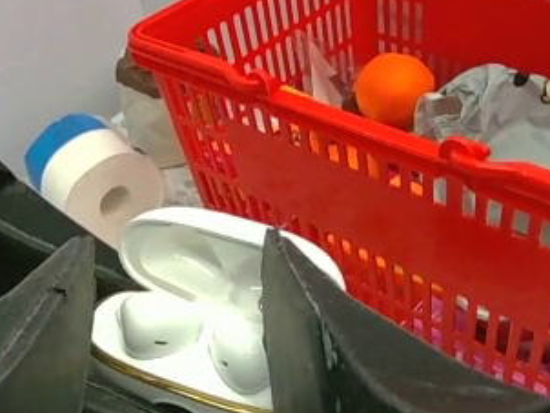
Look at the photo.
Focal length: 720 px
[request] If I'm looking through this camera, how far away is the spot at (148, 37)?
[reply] 54.5 cm
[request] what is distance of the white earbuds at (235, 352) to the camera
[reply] 14.7 cm
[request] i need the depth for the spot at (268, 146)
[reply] 52.5 cm
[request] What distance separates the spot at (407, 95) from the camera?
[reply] 69.0 cm
